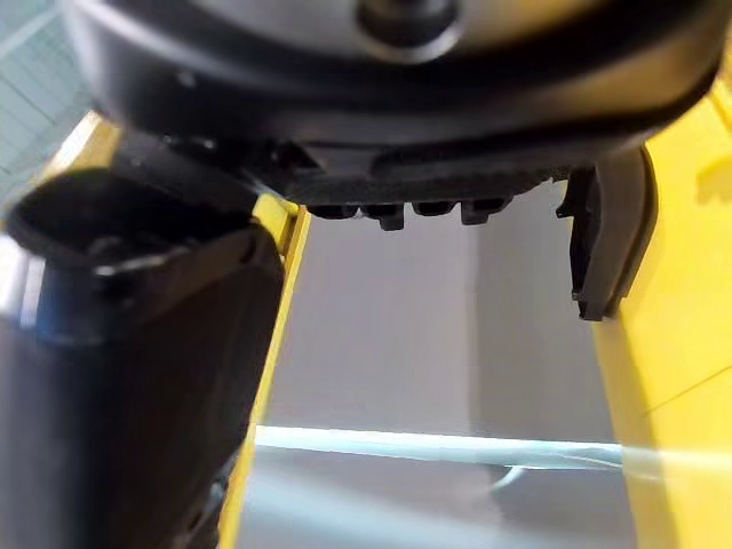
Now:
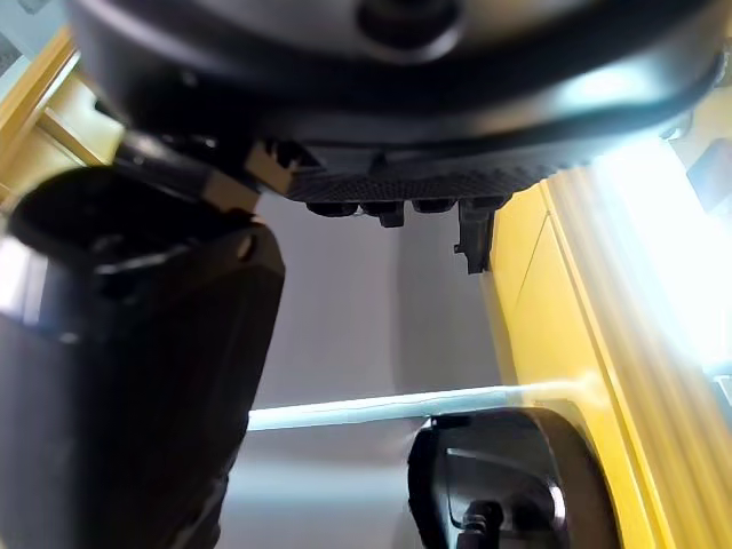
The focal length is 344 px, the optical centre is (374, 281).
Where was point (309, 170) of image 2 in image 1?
on the gripper
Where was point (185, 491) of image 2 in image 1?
on the gripper
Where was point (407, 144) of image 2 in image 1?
on the gripper
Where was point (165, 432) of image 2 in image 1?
on the gripper
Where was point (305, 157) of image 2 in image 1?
on the gripper
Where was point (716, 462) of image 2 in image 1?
out of view
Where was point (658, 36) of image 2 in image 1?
on the gripper
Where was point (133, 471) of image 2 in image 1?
on the gripper
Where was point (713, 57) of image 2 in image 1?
on the gripper
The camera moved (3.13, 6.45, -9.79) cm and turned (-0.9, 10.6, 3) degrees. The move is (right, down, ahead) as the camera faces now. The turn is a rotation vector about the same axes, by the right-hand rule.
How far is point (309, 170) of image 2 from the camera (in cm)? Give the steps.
In image 1: it moves with the camera, so can't triangulate
Estimated depth ≈ 6.8 cm
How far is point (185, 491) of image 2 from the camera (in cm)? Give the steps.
In image 1: it moves with the camera, so can't triangulate
Estimated depth ≈ 6.1 cm
